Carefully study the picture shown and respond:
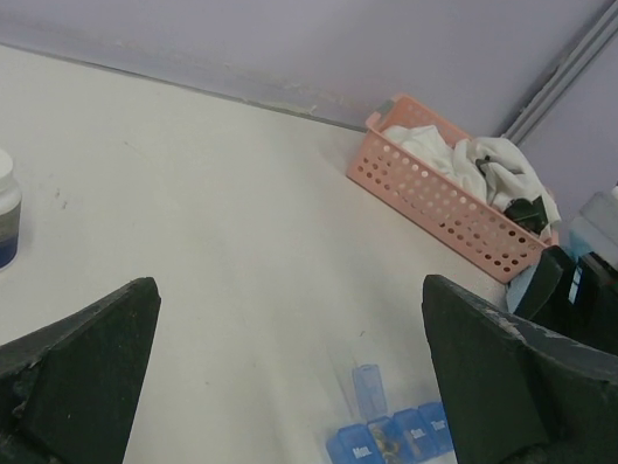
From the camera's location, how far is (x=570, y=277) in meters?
0.288

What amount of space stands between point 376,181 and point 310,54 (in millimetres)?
230

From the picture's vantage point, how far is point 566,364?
0.078 m

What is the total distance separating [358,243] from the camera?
543 mm

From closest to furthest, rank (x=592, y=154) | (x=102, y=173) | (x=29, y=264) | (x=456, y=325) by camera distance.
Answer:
(x=456, y=325)
(x=29, y=264)
(x=102, y=173)
(x=592, y=154)

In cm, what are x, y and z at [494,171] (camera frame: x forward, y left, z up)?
(62.0, -25.1, 8.2)

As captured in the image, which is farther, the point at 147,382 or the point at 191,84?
the point at 191,84

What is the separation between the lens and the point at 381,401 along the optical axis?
0.363 metres

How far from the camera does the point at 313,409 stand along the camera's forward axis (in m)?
0.359

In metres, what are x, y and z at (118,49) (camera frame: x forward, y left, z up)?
(0.589, 0.252, 0.241)

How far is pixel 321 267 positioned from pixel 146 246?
0.181 meters

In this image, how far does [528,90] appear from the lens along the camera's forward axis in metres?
0.900

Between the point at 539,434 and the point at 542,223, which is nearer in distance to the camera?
the point at 539,434

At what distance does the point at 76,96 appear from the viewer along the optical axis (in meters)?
0.504

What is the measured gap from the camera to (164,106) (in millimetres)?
568

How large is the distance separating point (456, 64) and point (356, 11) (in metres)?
0.233

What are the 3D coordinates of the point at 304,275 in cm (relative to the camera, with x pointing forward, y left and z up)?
(46.5, 0.5, -4.4)

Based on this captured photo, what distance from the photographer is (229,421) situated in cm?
32.3

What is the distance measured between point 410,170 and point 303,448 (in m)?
0.382

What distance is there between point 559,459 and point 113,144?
0.489 metres

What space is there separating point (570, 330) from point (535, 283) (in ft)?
0.122

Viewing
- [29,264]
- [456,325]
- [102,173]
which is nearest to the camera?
[456,325]

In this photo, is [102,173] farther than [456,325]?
Yes
